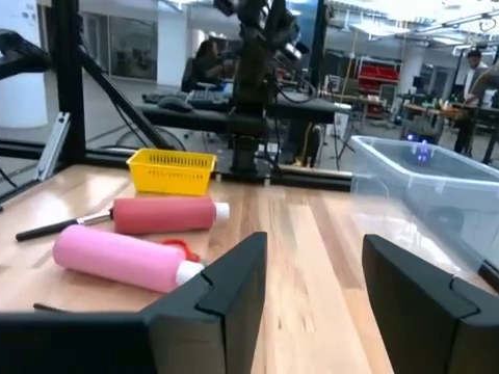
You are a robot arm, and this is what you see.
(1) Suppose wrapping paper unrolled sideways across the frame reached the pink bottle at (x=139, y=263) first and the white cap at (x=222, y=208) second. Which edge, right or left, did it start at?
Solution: left
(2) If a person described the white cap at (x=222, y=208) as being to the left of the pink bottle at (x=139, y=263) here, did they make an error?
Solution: yes
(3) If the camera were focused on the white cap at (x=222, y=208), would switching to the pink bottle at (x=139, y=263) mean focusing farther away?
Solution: no
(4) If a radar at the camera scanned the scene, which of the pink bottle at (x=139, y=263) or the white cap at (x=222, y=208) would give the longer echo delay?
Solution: the white cap
